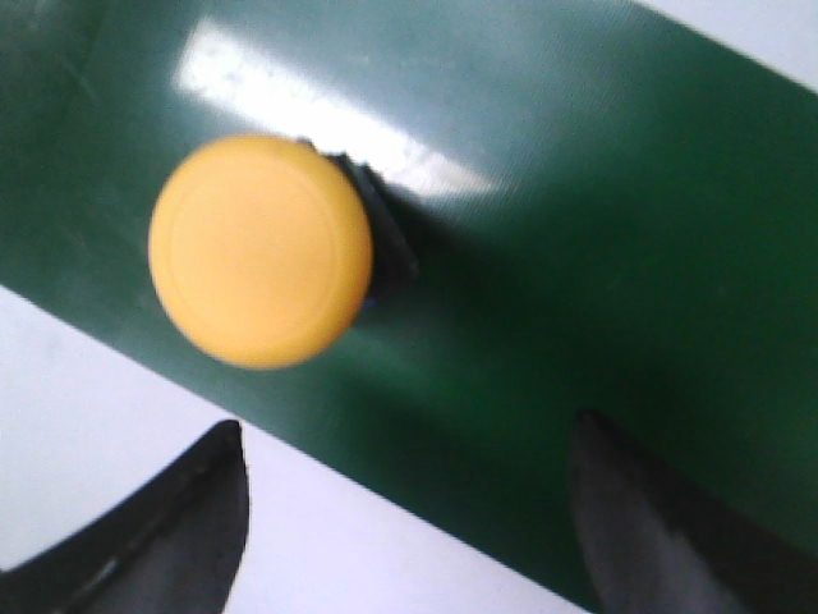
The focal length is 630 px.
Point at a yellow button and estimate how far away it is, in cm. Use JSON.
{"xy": [260, 242], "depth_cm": 10.0}
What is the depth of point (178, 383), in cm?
18.9
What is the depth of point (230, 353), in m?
0.10
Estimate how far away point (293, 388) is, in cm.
18.5
